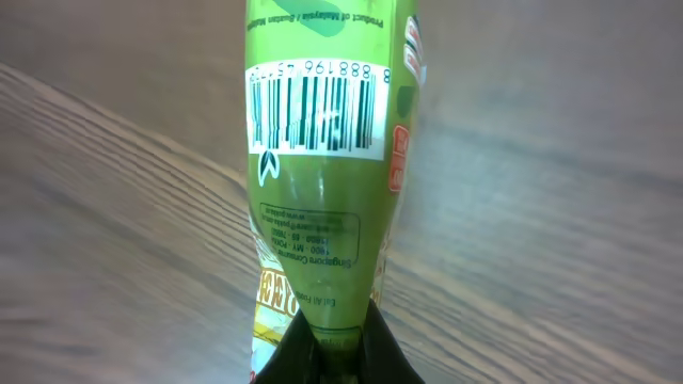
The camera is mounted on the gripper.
In the real world, how wide is the barcode, in m? 0.020
Checking: how far is the barcode from my camera right now, in m? 0.073
